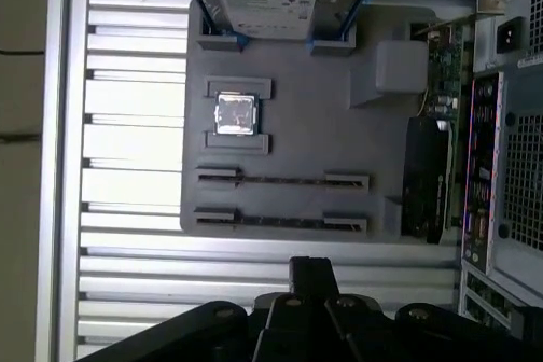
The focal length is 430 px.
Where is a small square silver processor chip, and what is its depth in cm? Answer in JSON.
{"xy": [235, 108], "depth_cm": 35.6}
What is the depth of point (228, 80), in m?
0.36
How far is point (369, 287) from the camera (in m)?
0.38
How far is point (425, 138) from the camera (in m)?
0.32
